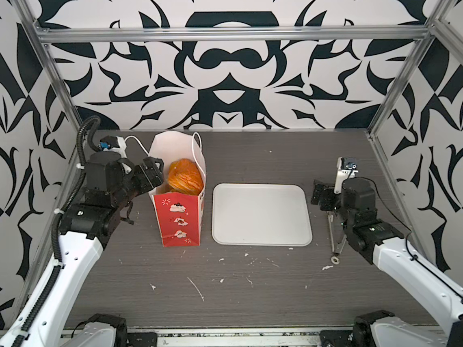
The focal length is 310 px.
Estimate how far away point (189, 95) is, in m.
1.145
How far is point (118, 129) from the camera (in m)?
1.270
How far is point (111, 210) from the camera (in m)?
0.549
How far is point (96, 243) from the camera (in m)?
0.506
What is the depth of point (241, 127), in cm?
126.8
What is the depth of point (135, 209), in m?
0.678
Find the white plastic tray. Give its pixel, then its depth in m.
(243, 214), 0.985 m
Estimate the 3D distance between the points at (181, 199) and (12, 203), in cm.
50.0
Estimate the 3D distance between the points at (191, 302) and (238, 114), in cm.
70.5
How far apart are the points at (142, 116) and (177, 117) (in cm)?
14.0
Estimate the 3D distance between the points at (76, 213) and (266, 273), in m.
0.567
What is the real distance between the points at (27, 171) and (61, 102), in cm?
30.7
